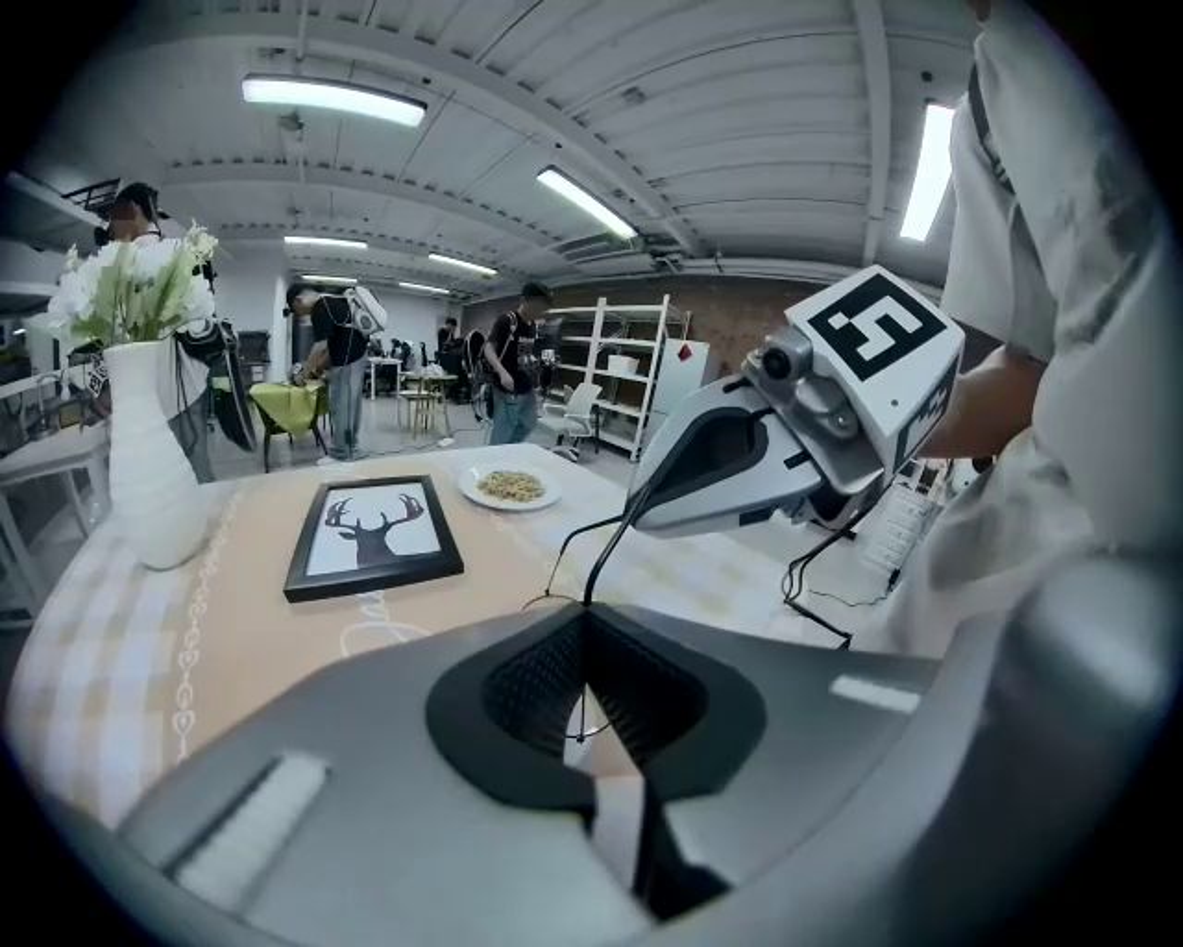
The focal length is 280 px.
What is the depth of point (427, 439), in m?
3.001
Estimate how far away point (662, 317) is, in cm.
297.4
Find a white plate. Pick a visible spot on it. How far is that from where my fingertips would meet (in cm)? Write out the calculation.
Where the fingertips would meet: pixel (600, 594), depth: about 11.0 cm
White plate: pixel (474, 472), depth: about 42.5 cm
Forward = object depth - fingertip depth = 42.5 - 11.0 = 31.5 cm
Right of the fingertips: about -17.9 cm
Down from the fingertips: about -4.4 cm
Straight-line distance = sqrt(forward^2 + right^2 + down^2) = sqrt(31.5^2 + (-17.9)^2 + (-4.4)^2) = 36.5 cm
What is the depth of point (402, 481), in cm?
35.0
